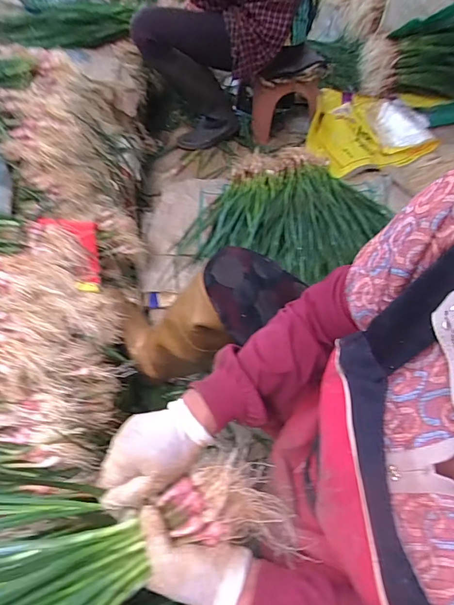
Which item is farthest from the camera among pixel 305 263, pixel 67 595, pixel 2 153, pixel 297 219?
pixel 297 219

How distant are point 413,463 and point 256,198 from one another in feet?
3.39

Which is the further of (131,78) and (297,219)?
(131,78)

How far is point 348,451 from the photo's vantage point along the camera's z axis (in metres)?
0.31

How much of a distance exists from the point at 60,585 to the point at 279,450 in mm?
260

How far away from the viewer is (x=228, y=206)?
1.18 m

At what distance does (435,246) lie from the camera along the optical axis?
0.815 feet

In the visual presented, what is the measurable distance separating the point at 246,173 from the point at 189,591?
3.925ft

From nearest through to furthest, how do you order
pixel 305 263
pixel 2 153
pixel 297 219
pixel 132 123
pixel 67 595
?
pixel 67 595 < pixel 2 153 < pixel 305 263 < pixel 297 219 < pixel 132 123

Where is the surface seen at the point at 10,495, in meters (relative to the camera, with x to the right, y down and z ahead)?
(-0.257, 0.228, 0.457)

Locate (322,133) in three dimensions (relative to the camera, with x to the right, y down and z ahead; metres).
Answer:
(0.365, -0.648, 1.476)

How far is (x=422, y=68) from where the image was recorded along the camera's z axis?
1.57 meters

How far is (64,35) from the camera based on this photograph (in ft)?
4.19

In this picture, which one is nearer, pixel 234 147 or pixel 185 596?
pixel 185 596

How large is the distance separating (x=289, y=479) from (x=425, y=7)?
1.93 metres

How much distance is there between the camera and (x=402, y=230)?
28.9 cm

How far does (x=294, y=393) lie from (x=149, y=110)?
133.5 cm

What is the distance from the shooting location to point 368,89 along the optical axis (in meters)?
1.64

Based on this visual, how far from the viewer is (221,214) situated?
114.6 centimetres

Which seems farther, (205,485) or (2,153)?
(2,153)

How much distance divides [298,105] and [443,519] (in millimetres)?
1698

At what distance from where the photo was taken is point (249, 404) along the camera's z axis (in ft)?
1.34

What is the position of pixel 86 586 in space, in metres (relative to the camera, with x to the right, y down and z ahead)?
(-0.130, 0.262, 0.355)
